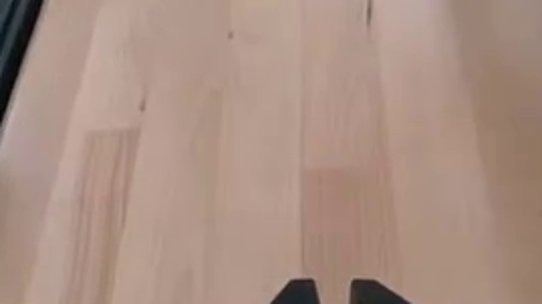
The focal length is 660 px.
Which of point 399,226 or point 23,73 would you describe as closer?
point 399,226

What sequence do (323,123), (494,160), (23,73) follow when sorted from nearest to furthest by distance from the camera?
(494,160)
(323,123)
(23,73)

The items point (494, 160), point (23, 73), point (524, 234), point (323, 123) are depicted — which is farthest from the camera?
point (23, 73)

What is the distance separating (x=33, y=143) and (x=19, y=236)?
0.066 m

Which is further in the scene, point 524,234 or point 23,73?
point 23,73

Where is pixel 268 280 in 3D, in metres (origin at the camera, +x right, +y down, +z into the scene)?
(-0.001, 0.061, 0.309)

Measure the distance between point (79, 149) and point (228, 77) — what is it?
0.321 feet

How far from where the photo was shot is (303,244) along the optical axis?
319mm

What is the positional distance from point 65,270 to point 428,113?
209 mm

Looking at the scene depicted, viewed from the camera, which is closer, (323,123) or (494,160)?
(494,160)

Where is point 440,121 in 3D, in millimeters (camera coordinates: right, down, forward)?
(91, -16, 356)

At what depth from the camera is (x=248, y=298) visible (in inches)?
11.98

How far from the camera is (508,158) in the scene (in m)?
0.333

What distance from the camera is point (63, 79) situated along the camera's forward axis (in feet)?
1.406

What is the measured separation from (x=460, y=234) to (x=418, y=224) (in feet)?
0.067

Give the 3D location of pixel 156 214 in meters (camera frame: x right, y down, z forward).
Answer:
(-0.060, 0.033, 0.345)

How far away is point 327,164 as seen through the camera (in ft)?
1.142

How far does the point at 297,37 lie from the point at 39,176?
17.6 centimetres

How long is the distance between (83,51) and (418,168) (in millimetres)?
238

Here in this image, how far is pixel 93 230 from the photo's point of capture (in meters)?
0.345

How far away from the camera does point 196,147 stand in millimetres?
370

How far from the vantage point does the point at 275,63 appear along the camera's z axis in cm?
40.4

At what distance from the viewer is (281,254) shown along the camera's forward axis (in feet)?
1.041
